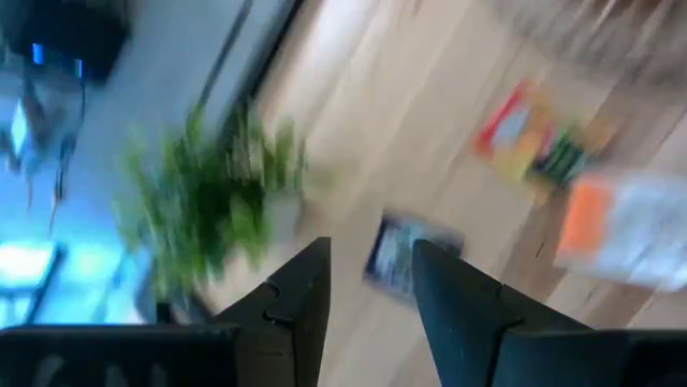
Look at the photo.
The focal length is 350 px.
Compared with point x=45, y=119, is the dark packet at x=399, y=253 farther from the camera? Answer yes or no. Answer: no
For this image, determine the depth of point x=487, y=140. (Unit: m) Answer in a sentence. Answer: Point x=487, y=140 is at a depth of 0.282 meters.
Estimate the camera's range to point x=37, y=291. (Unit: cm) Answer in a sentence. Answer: Point x=37, y=291 sits 247.4 centimeters from the camera.
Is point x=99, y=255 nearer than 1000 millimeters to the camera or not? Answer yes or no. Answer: no
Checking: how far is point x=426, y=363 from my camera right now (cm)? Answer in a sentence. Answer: The range from the camera to point x=426, y=363 is 28.7 centimeters.
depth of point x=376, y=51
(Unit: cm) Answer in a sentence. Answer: Point x=376, y=51 sits 34.6 centimeters from the camera.
